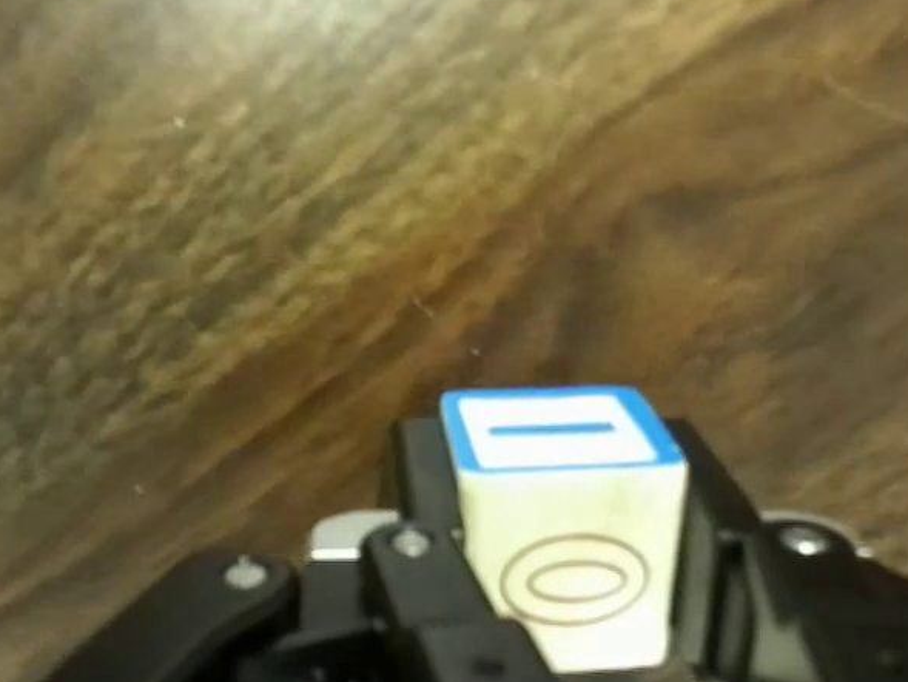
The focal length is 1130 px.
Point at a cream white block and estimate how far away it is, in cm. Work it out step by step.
Pixel: (572, 560)
Opposite edges: (563, 388), (570, 673)
Apparent span = sqrt((570 - 563)^2 + (673 - 388)^2) = 285 px
True span ≈ 3.9 cm
Distance from the camera = focal length * true span / apparent span = 1130 * 3.9 / 285 = 15.5 cm
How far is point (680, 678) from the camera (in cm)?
19.4
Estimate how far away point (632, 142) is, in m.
0.17
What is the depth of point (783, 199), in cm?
17.3
